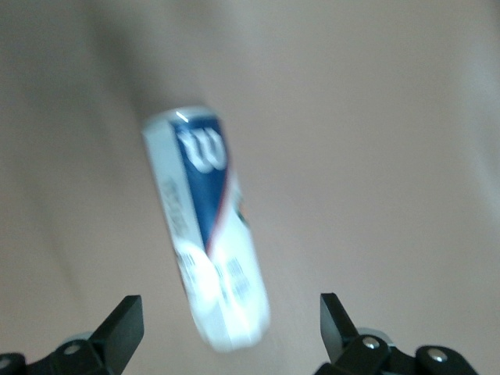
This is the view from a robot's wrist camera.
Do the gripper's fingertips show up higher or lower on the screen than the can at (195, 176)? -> Lower.
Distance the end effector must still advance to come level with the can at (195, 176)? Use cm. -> 9.8 centimeters.
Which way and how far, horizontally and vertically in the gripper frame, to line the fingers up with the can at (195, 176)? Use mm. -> Left 35 millimeters and up 59 millimeters.
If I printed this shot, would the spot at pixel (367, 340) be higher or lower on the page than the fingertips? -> Lower.
